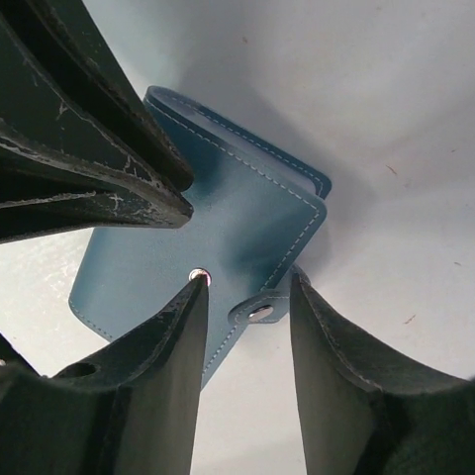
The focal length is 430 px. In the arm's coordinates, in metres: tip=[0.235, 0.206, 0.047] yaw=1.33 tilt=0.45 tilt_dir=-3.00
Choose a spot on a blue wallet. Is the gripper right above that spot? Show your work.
Blue wallet: at (255, 195)
Where the gripper would land: (252, 271)
Offset right in the image ≈ 0.000 m
Offset up in the image ≈ 0.029 m
Image right, in the arm's axes = (cos(yaw), sin(yaw)) = (cos(1.33), sin(1.33)) = (0.238, 0.971)
Image up, in the arm's axes = (-sin(yaw), cos(yaw)) = (-0.971, 0.238)
Move = offset right × image right + offset up × image up = 0.000 × (0.238, 0.971) + 0.029 × (-0.971, 0.238) = (-0.028, 0.007) m
Target = tip + move = (0.235, 0.206) + (-0.028, 0.007) = (0.207, 0.213) m
Length of the move = √((-0.028)² + 0.007²) = 0.029 m
Lined up (within 0.02 m)? 0.029 ≥ 0.02, so no
